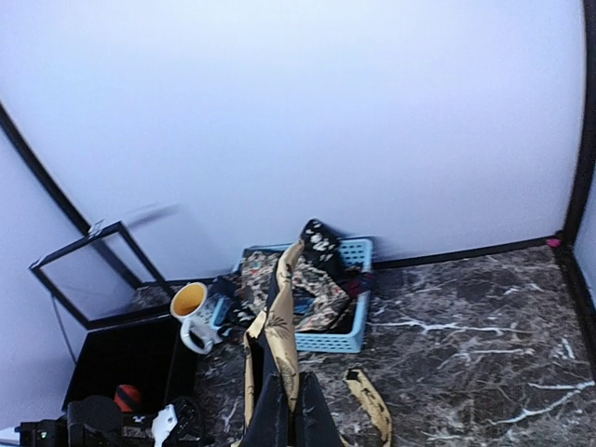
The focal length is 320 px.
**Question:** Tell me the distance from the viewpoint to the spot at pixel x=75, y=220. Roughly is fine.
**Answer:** 78 centimeters

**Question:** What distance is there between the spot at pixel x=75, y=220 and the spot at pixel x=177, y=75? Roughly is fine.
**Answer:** 58 centimeters

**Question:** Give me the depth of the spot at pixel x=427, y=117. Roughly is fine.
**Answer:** 44 centimeters

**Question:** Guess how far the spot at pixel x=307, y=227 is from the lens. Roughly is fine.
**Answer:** 61 centimeters

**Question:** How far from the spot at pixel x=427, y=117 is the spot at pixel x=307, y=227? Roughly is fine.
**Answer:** 30 centimeters

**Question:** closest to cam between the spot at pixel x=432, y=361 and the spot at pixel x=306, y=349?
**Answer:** the spot at pixel x=432, y=361

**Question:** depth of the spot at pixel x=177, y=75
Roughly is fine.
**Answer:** 47 centimeters

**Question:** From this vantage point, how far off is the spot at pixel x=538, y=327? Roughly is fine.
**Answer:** 40 centimeters

